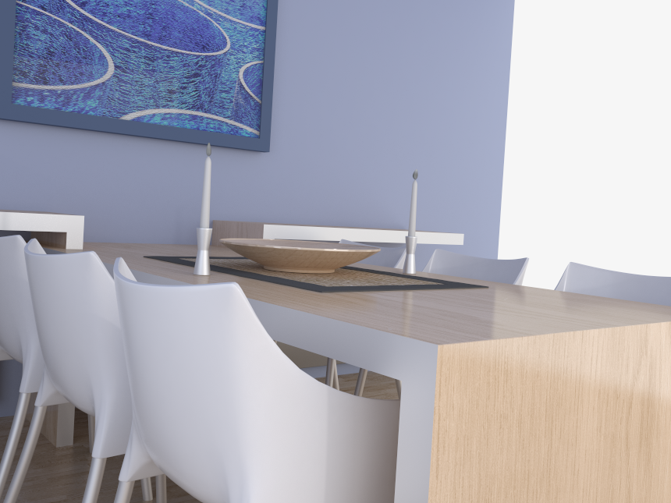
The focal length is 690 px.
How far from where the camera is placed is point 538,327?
1.21m

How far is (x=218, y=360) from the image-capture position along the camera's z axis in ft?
3.28

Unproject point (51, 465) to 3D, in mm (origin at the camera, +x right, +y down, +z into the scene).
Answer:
(-953, 718, 2362)

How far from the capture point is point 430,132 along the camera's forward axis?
423cm

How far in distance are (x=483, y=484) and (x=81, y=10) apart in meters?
2.56

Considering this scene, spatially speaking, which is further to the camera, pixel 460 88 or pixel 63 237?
pixel 460 88

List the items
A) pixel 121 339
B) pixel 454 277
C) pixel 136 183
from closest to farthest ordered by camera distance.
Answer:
pixel 121 339
pixel 454 277
pixel 136 183

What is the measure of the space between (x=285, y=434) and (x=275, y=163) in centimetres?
264

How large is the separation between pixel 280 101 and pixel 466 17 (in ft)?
5.08

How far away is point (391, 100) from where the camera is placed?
4.01 metres

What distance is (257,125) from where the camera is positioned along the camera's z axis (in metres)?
3.39

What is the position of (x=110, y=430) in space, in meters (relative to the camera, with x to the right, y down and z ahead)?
(-0.47, 0.37, 1.46)

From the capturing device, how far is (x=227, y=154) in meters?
3.38

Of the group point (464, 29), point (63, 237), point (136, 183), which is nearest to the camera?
point (63, 237)

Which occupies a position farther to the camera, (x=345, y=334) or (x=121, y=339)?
(x=121, y=339)

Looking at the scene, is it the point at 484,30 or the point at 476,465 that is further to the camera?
the point at 484,30

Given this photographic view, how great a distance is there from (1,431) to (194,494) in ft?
6.22

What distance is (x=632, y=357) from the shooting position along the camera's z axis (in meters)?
1.33

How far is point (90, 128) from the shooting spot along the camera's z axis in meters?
2.90

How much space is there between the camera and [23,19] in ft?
8.88

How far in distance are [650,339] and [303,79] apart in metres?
2.62

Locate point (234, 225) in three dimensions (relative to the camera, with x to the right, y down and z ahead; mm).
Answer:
(-465, -119, 3196)

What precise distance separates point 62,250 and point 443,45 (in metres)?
2.75
